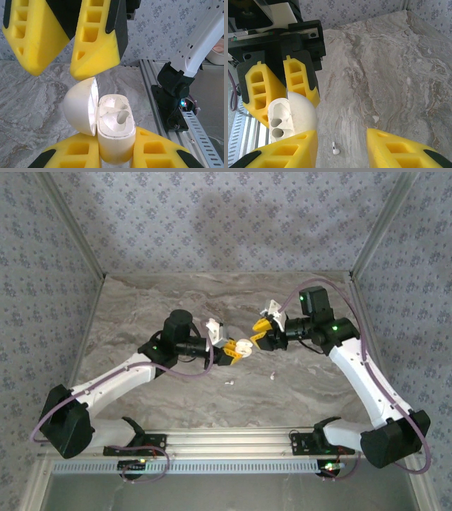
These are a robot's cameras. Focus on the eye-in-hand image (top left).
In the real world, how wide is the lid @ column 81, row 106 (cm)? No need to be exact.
2
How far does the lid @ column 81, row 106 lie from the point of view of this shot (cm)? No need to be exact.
7
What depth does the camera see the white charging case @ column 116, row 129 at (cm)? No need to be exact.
7
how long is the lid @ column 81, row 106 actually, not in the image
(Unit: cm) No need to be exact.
3
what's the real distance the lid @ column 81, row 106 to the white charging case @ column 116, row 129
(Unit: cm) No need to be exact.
2
